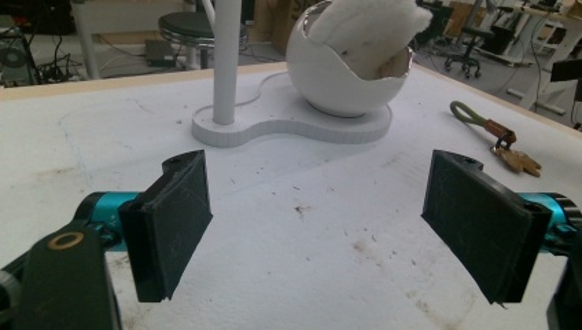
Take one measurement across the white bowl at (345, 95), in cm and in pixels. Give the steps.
Real span ≈ 12.3 cm
Edges: (291, 36), (393, 96)
Span in the image = √((393 − 291)² + (96 − 36)²) = 118 px
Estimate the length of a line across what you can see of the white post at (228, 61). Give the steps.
Real span ≈ 1.8 cm
Edges: (215, 61), (237, 62)
Span in the image = √((237 − 215)² + (62 − 61)²) = 22 px
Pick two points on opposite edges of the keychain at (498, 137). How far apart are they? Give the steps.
Real span ≈ 13.7 cm
Edges: (462, 103), (538, 176)
Span in the image = √((538 − 462)² + (176 − 103)²) = 105 px
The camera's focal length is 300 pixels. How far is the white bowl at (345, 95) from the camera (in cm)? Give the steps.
Distance = focal length × real span ÷ span in the image = 300 × 12.3 ÷ 118 = 31.3 cm
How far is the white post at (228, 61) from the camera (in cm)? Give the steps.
Distance = focal length × real span ÷ span in the image = 300 × 1.8 ÷ 22 = 24.5 cm
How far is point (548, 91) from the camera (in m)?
2.511
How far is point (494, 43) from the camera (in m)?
3.506
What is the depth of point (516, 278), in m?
0.069
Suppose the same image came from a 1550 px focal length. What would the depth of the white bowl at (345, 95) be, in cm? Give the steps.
Distance = focal length × real span ÷ span in the image = 1550 × 12.3 ÷ 118 = 161.6 cm
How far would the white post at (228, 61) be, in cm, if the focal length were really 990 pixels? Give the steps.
Distance = focal length × real span ÷ span in the image = 990 × 1.8 ÷ 22 = 81.0 cm
